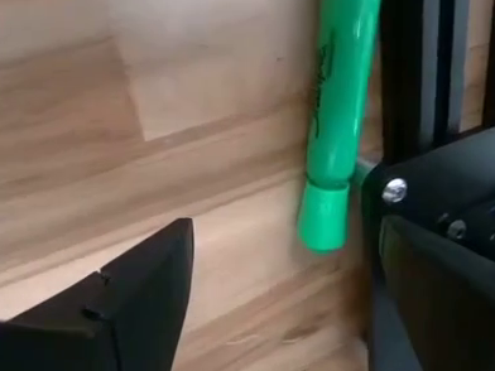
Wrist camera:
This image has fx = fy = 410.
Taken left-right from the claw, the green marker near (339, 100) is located 0.7 inches to the right.
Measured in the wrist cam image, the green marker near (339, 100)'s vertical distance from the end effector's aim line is 1.1 inches up.
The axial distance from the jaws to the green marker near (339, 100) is 1.4 inches.
